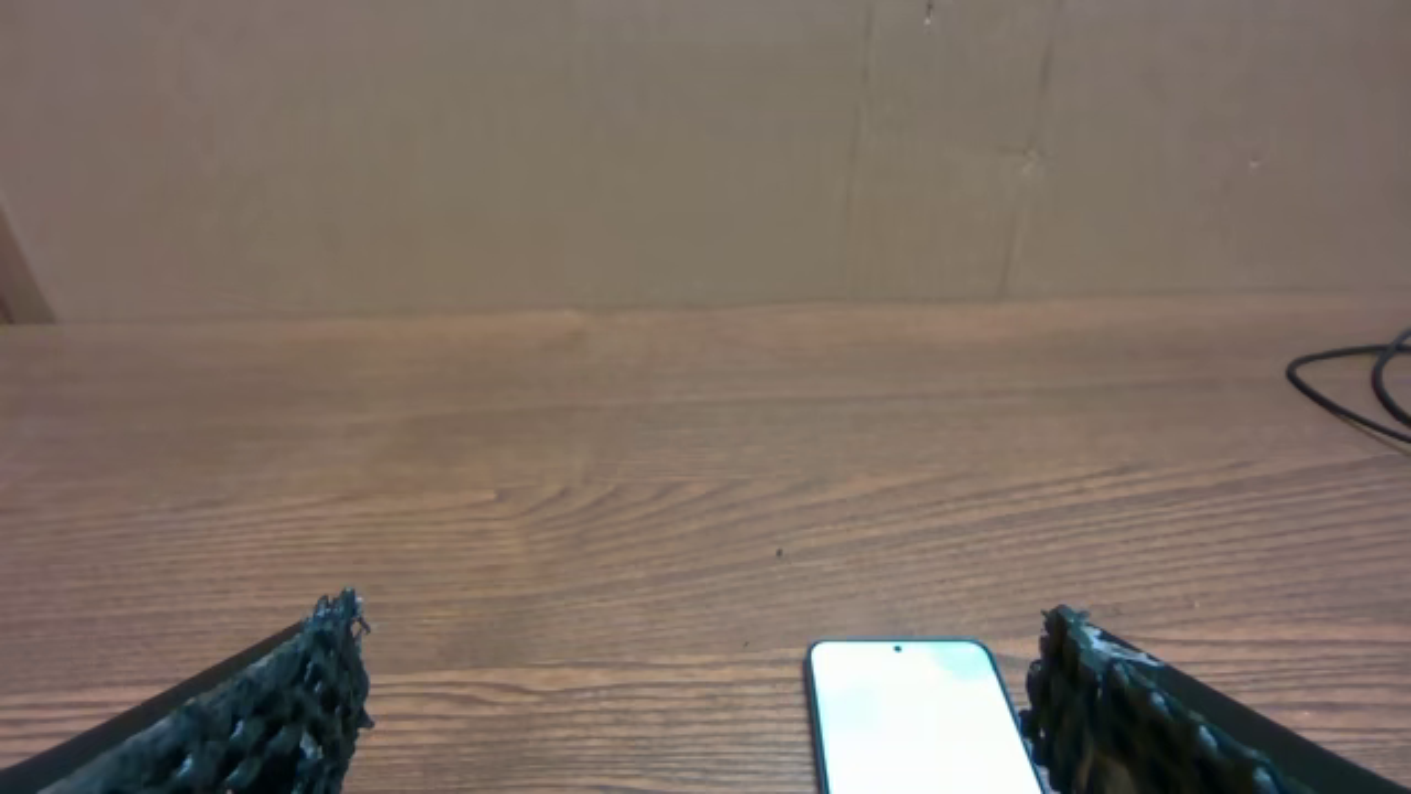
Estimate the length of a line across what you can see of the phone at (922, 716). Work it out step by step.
True size ≈ 7.6 cm
Edges: (814, 716), (1013, 716)
Size in the image = 1013 - 814 = 199 px
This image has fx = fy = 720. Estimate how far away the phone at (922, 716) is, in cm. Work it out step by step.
Distance from the camera = focal length × true size / size in the image = 720 × 7.6 / 199 = 27.5 cm
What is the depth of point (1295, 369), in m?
0.512
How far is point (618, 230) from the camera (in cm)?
59.3
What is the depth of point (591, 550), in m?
0.359
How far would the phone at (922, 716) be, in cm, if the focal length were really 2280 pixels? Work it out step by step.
Distance from the camera = focal length × true size / size in the image = 2280 × 7.6 / 199 = 87.1 cm
